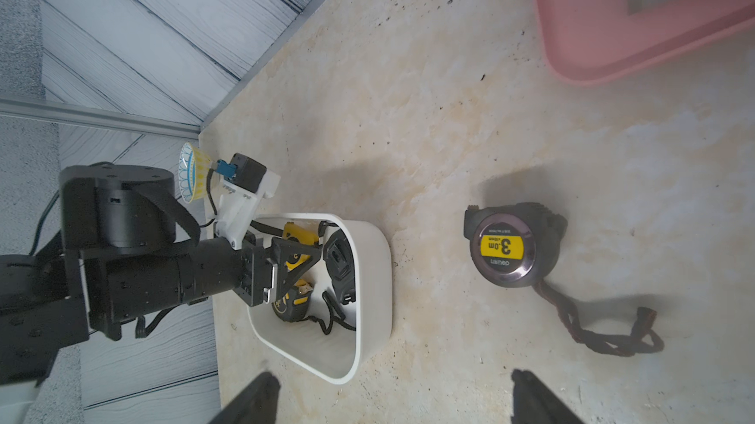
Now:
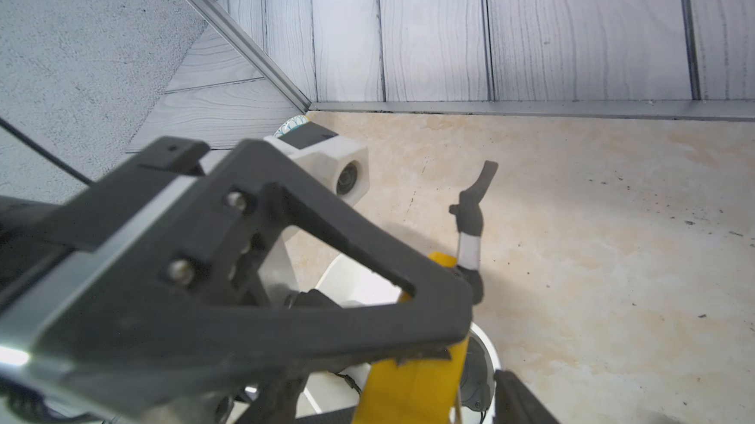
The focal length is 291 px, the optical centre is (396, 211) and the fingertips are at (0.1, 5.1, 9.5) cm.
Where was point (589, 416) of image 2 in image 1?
[446, 221]
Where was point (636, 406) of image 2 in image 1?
[469, 188]
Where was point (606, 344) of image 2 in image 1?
[437, 157]
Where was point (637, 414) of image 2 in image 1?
[471, 194]
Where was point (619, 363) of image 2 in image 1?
[449, 165]
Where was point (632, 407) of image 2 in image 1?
[467, 191]
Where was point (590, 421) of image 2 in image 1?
[448, 224]
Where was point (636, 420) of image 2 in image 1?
[472, 199]
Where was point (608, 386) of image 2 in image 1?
[449, 188]
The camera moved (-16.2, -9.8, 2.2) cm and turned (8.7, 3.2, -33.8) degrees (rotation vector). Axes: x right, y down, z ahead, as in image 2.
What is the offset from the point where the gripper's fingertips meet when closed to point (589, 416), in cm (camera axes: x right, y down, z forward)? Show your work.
In image 1: (446, 221)
Lens distortion: small
With the camera's turn undone = (446, 221) rotated by (-8.7, -3.2, 33.8) degrees = (404, 285)
Parallax in x = 404 - 589 = -185 px
Pixels from centre = 404 - 396 = 8 px
Depth = (focal length * move right - pixels from centre * move ahead) / parallax = (291 * (-16.2) - 8 * 2.2) / (-185) = (-4714.2 - 17.6) / (-185) = -4731.8 / (-185) = 25.6 cm
Right of the camera ≈ 17.0 cm
Down from the camera ≈ 16.8 cm
Offset = (right, down, depth) - fingertips = (17.0, 16.8, 25.6) - (0.1, 5.1, 9.5) = (16.9, 11.7, 16.1) cm
Between the fingers? no
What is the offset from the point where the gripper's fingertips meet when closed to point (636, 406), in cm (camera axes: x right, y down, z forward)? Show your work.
In image 1: (469, 188)
Lens distortion: small
With the camera's turn undone = (469, 188) rotated by (-8.7, -3.2, 33.8) degrees = (441, 270)
Parallax in x = 441 - 636 = -195 px
Pixels from centre = 441 - 396 = 45 px
Depth = (focal length * move right - pixels from centre * move ahead) / parallax = (291 * (-16.2) - 45 * 2.2) / (-195) = (-4714.2 - 99) / (-195) = -4813.2 / (-195) = 24.7 cm
Right of the camera ≈ 20.4 cm
Down from the camera ≈ 15.4 cm
Offset = (right, down, depth) - fingertips = (20.4, 15.4, 24.7) - (0.1, 5.1, 9.5) = (20.3, 10.3, 15.2) cm
Between the fingers? no
